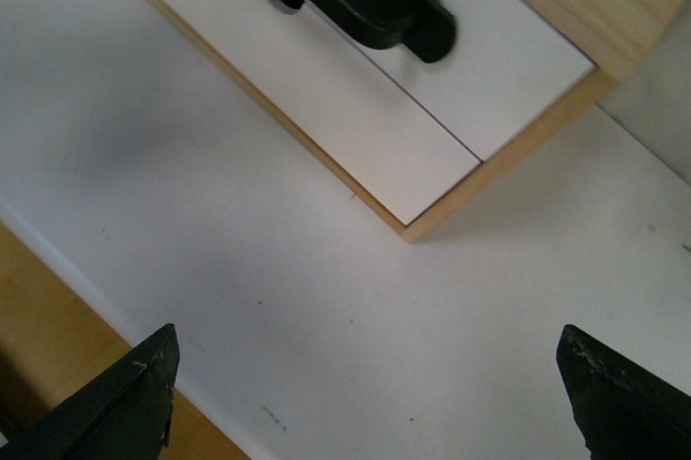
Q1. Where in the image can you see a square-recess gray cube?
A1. I don't see any square-recess gray cube in this image.

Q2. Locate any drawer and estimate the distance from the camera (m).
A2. (506,56), 0.207 m

